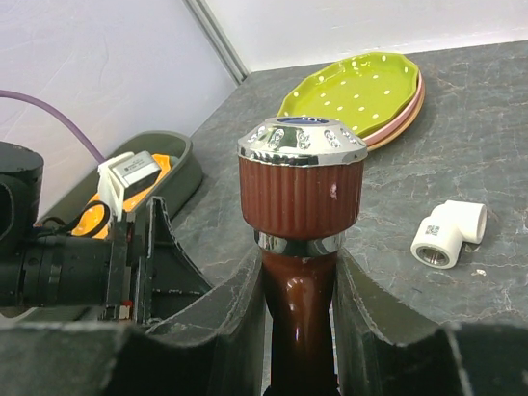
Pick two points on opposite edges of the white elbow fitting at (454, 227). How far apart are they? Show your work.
Actual size ≈ 6.8 cm
Edge pixels: (421, 261), (479, 203)
Size in the image = √((479 − 421)² + (261 − 203)²) = 82 px
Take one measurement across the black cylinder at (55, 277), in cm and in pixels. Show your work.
Actual size ≈ 4.8 cm
Edge pixels: (55, 236), (55, 305)
Size in the image = 305 − 236 = 69 px
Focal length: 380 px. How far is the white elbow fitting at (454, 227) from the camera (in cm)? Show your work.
Depth = focal length × actual size ÷ size in the image = 380 × 6.8 ÷ 82 = 31.5 cm
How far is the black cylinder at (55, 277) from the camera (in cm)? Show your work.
Depth = focal length × actual size ÷ size in the image = 380 × 4.8 ÷ 69 = 26.4 cm
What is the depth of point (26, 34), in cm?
60.0
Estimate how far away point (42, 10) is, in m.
0.611
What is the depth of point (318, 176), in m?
0.099
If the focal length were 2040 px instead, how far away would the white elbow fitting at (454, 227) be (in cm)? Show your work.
Depth = focal length × actual size ÷ size in the image = 2040 × 6.8 ÷ 82 = 169.2 cm
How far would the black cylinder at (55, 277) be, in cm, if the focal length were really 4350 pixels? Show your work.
Depth = focal length × actual size ÷ size in the image = 4350 × 4.8 ÷ 69 = 302.6 cm
